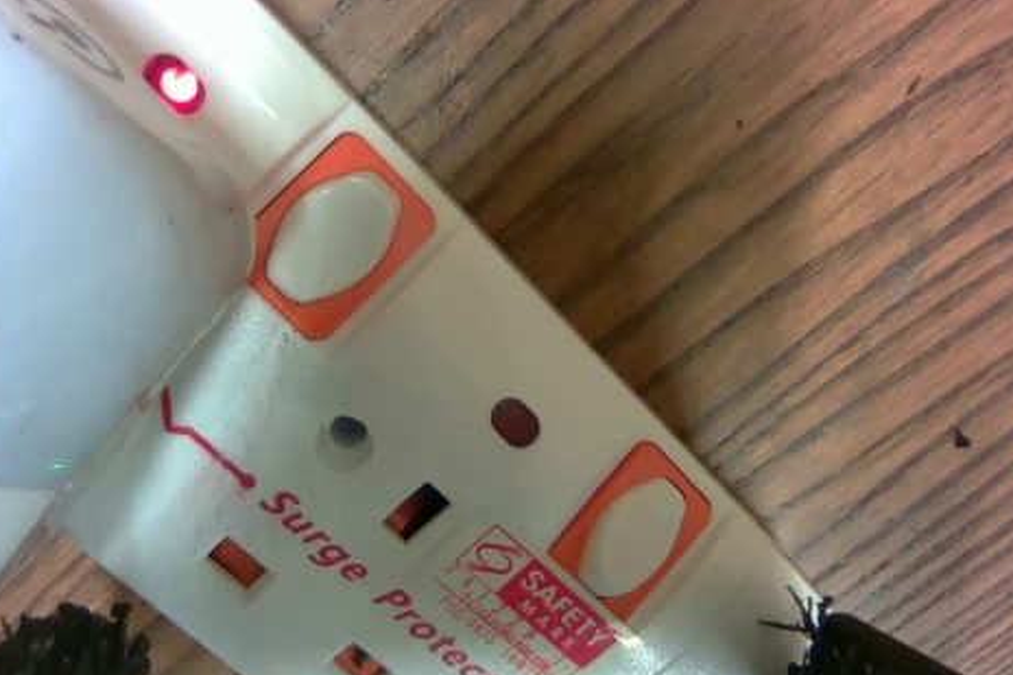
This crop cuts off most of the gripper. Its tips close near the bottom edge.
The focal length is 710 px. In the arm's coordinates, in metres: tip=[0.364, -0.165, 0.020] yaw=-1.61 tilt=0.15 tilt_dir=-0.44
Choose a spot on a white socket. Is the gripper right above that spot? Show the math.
White socket: pixel (433, 512)
Where the gripper would land: (466, 646)
Gap right in the picture: about -0.005 m
Gap up in the picture: about 0.019 m
Picture right, in the arm's axes = (cos(yaw), sin(yaw)) = (cos(-1.61), sin(-1.61)) = (-0.039, -0.999)
Picture up, in the arm's axes = (-sin(yaw), cos(yaw)) = (0.999, -0.039)
Move = gap right * picture right + gap up * picture up = -0.005 * (-0.039, -0.999) + 0.019 * (0.999, -0.039) = (0.019, 0.004) m
Target = tip + move = (0.364, -0.165) + (0.019, 0.004) = (0.383, -0.161) m
Distance to move = sqrt(0.019^2 + 0.004^2) = 0.019 m
Lined up (within 0.02 m)? 0.019 < 0.02, so yes
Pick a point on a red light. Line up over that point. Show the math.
Red light: pixel (173, 84)
Where the gripper would land: (466, 646)
Gap right in the picture: about -0.032 m
Gap up in the picture: about 0.070 m
Picture right, in the arm's axes = (cos(yaw), sin(yaw)) = (cos(-1.61), sin(-1.61)) = (-0.039, -0.999)
Picture up, in the arm's axes = (-sin(yaw), cos(yaw)) = (0.999, -0.039)
Move = gap right * picture right + gap up * picture up = -0.032 * (-0.039, -0.999) + 0.070 * (0.999, -0.039) = (0.071, 0.029) m
Target = tip + move = (0.364, -0.165) + (0.071, 0.029) = (0.435, -0.136) m
Distance to move = sqrt(0.071^2 + 0.029^2) = 0.077 m
Lined up before the move (within 0.02 m)? 0.077 >= 0.02, so no
